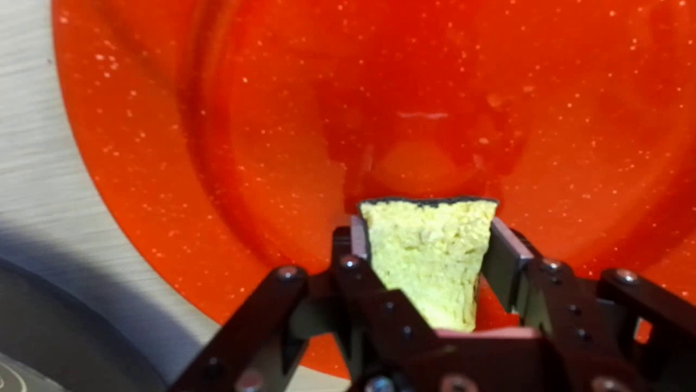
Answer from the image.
**Say which is nearer to the lens: point (x=309, y=286) or point (x=446, y=78).**
point (x=309, y=286)

**What's the distance to the pale yellow-green sponge at (x=423, y=266) from the camera position?**
15.4 cm

**Can you tell how far point (x=74, y=233) is from the camera?**
19.2 cm

